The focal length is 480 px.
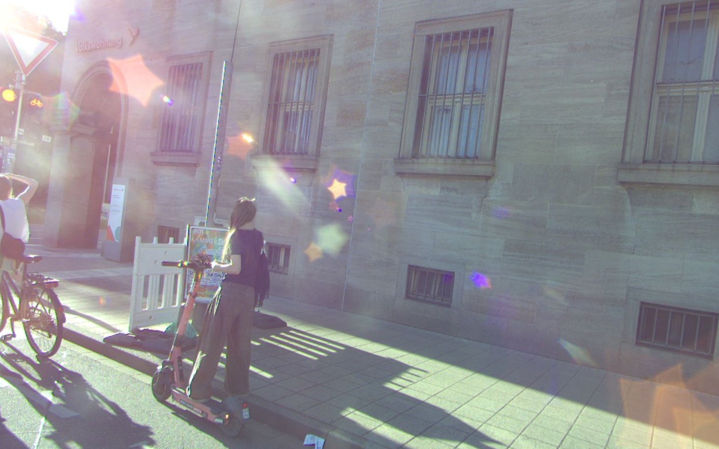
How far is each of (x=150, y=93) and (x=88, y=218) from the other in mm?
4984

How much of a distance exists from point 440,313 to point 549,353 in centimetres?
169

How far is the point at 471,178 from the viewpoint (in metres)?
7.20

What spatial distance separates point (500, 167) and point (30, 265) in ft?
19.2

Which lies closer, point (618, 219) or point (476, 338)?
point (618, 219)

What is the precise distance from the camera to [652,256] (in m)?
5.79

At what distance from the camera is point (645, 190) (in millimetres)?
5918

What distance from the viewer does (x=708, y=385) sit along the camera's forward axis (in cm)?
533

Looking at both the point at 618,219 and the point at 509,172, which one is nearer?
the point at 618,219

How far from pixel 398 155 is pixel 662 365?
186 inches

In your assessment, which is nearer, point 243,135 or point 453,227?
point 453,227

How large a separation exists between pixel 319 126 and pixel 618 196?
5.17 metres

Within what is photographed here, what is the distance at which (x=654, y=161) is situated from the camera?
612 centimetres

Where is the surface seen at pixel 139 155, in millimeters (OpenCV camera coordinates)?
(-5342, -1615, 12211)

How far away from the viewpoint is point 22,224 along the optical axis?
5.00 m

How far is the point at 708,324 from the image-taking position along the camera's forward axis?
5526 mm

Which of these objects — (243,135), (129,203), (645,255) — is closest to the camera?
(645,255)

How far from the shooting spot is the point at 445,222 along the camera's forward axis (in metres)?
7.42

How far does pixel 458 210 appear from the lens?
24.0ft

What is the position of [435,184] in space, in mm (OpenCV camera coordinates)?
(1211, -602, 7588)

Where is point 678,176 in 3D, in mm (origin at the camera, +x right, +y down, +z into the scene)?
(3853, -559, 5651)

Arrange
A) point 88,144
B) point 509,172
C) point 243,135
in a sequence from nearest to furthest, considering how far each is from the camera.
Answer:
point 509,172 → point 243,135 → point 88,144

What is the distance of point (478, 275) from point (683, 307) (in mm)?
2617
